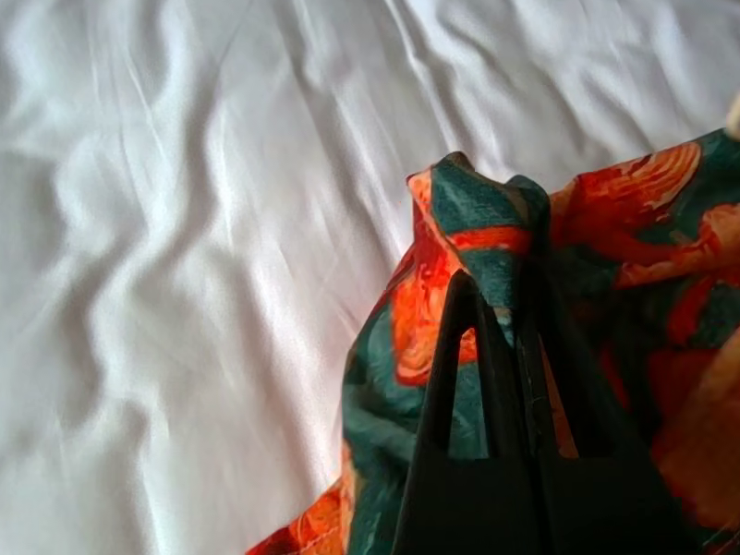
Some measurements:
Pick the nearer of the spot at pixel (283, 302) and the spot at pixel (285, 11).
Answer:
spot at pixel (283, 302)
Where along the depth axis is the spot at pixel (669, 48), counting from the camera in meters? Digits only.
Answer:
0.329
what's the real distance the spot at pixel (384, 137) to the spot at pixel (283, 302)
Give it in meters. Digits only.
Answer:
0.094
